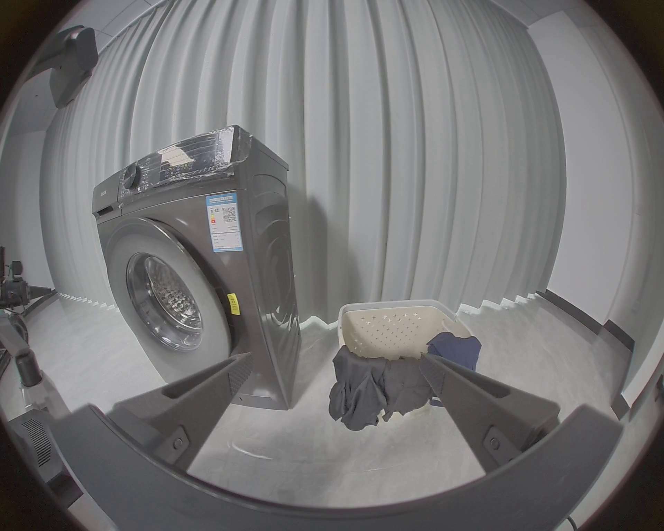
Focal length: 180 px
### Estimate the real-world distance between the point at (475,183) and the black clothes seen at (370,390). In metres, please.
1.10 metres

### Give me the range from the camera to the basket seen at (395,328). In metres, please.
0.65 metres

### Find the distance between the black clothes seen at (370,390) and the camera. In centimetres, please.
35 centimetres

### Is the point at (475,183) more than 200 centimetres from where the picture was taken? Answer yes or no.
No

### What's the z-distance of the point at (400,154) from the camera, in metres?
0.76 metres

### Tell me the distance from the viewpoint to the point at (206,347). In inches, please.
15 inches

